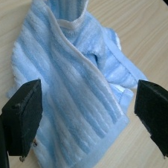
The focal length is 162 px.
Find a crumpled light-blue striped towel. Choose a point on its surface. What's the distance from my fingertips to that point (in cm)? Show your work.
Where the fingertips would meet: at (88, 91), depth ≈ 11.4 cm
Crumpled light-blue striped towel: at (77, 84), depth ≈ 14.8 cm
Ahead = object depth - fingertip depth = 14.8 - 11.4 = 3.4 cm
Right of the fingertips ≈ -0.7 cm
Down from the fingertips ≈ -0.5 cm
Total distance = √(ahead² + right² + down²) = √(3.4² + (-0.7)² + (-0.5)²) = 3.5 cm
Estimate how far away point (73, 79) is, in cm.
15.0
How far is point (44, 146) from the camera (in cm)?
15.2
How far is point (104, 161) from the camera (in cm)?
19.5
